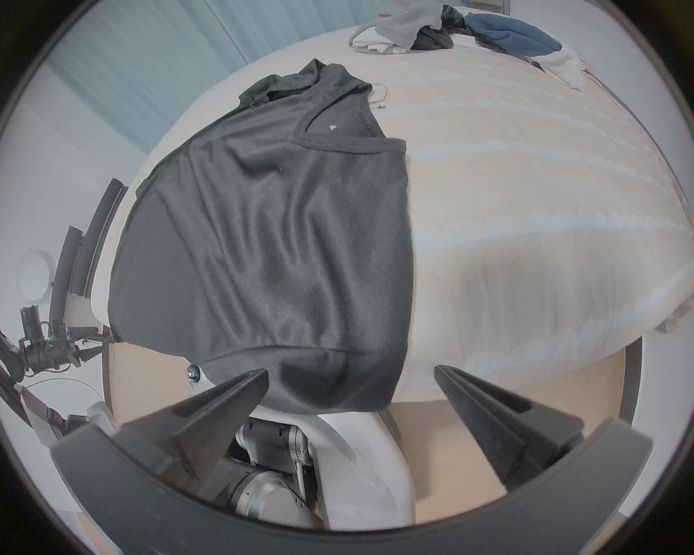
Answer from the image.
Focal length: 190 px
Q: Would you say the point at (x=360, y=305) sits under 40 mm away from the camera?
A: no
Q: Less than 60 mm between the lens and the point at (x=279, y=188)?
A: no
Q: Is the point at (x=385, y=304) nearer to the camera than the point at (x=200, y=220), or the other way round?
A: the point at (x=385, y=304)
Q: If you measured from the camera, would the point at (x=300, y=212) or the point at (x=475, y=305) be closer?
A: the point at (x=475, y=305)
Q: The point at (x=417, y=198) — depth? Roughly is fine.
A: 115 mm
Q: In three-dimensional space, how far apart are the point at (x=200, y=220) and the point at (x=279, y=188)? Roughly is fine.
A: 103 mm
